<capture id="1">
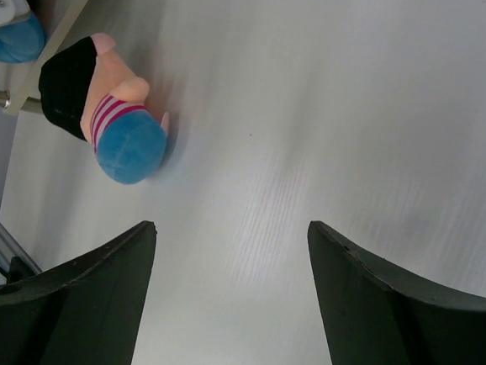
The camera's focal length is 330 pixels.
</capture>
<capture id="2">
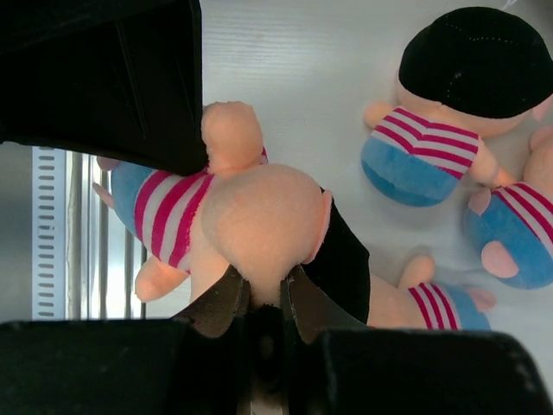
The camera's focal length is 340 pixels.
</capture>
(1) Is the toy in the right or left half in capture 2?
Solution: Right.
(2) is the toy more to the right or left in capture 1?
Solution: Left.
